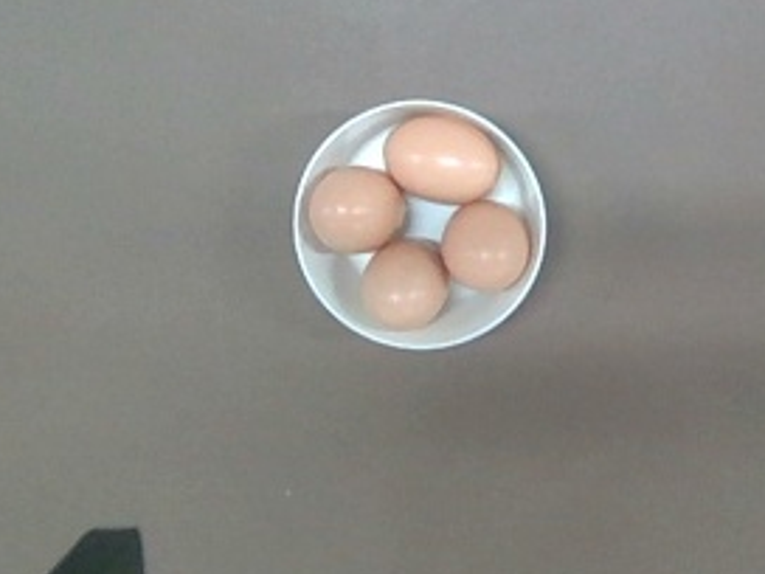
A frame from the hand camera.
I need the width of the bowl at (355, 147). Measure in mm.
121 millimetres
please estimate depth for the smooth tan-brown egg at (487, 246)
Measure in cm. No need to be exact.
51 centimetres
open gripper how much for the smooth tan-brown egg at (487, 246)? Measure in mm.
42 millimetres
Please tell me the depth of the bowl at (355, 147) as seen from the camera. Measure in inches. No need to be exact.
21 inches
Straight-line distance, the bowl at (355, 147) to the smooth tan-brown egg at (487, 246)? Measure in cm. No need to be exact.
9 centimetres
